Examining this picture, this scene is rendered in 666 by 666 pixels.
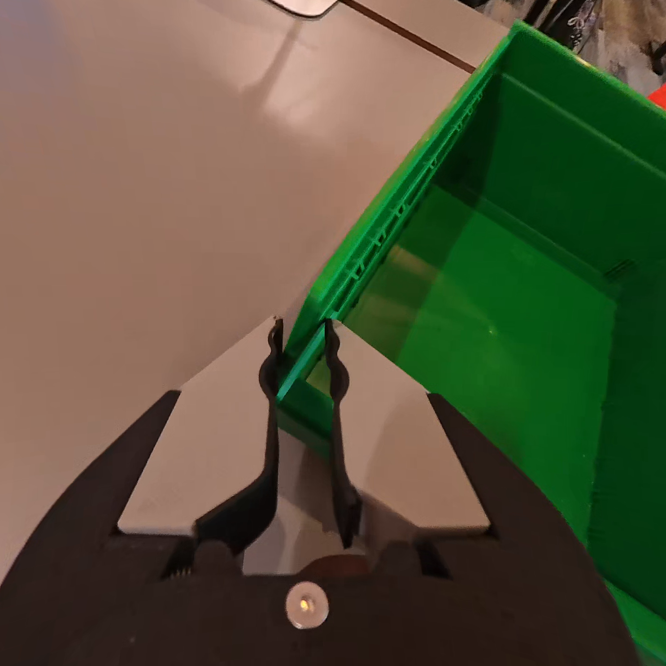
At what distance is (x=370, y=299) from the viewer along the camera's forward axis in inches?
9.46

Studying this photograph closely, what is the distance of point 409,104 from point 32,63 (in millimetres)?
313

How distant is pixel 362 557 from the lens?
168mm

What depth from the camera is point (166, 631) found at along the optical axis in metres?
0.043

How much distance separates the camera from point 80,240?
199 mm

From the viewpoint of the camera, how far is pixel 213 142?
0.882ft

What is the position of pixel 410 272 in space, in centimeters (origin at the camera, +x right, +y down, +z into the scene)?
(5.3, -4.1, 26.4)

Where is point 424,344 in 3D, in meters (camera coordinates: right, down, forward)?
(0.057, 0.008, 0.237)

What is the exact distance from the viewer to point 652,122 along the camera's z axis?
260 mm

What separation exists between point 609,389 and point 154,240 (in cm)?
31.6

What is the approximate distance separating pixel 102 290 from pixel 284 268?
0.347 ft

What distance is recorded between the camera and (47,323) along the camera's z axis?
0.564 feet

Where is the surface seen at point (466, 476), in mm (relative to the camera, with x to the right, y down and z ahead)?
(26, 29, 73)

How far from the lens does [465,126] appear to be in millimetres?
294

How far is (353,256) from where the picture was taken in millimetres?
132

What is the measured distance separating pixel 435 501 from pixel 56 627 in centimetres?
6.3

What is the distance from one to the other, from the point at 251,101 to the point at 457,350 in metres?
0.257
